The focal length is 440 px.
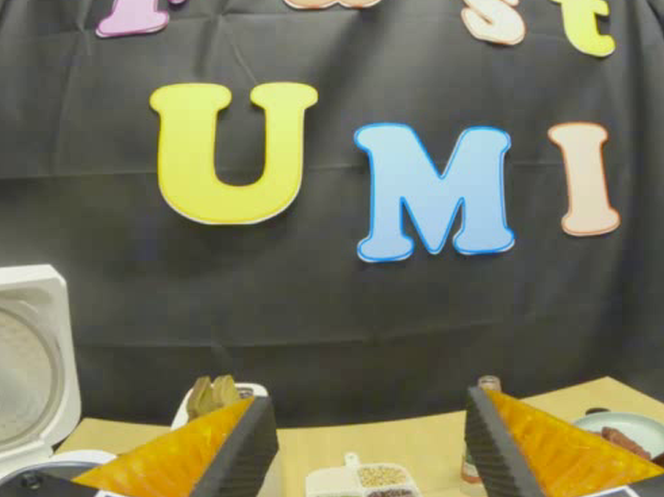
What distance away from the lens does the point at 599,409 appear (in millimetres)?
719

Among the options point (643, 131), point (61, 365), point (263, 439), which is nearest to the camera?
point (263, 439)

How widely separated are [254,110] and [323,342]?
0.562 metres

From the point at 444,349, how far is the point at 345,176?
18.74 inches

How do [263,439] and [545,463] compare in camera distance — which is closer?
[545,463]

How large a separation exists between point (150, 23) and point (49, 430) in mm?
910

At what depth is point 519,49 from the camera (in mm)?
863

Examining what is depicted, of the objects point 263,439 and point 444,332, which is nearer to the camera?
point 263,439

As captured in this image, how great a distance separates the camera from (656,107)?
795 millimetres

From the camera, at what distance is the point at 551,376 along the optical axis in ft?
3.033

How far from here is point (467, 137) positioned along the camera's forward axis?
0.864 metres

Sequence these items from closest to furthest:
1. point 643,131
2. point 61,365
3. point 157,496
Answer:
point 157,496, point 61,365, point 643,131

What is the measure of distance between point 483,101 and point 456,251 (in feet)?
1.267

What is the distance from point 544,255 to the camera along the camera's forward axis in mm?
898

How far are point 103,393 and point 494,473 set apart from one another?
3.145ft

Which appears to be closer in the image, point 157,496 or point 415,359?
point 157,496

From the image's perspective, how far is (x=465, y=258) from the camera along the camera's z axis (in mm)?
889

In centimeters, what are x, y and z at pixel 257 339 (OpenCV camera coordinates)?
(-15.4, 21.5, 86.5)

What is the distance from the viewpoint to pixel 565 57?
2.856ft

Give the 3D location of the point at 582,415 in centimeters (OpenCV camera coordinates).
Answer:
(50.5, 40.8, 72.4)

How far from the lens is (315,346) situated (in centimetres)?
88.0

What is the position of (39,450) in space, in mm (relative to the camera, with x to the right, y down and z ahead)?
(-364, 292, 387)

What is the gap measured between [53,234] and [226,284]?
402 millimetres
